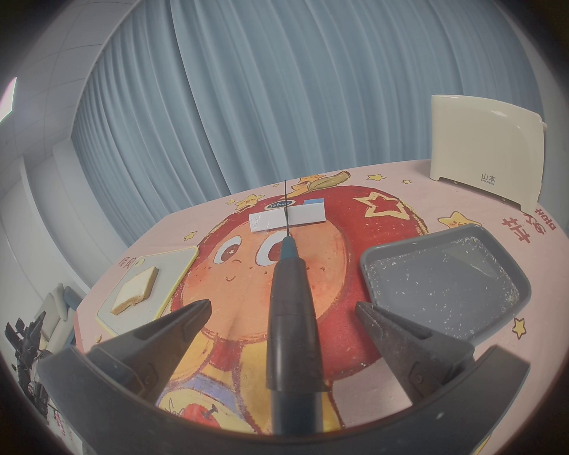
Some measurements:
Question: distance from camera to point (399, 140)?
Answer: I'd say 26.4 inches.

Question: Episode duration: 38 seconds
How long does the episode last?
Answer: The episode lasts 38 seconds.

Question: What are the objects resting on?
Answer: a table with a colourful cartoon-print cloth

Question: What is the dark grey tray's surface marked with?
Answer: It is scattered with small pale specks.

Question: How far away does the point at (307, 214) sit from the point where this was shot?
Answer: Somewhere near 8.6 inches.

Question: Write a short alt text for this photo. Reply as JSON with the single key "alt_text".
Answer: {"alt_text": "Wrist camera view of a gripper over a table with a toaster, a grey tray and a slice of bread on a board"}

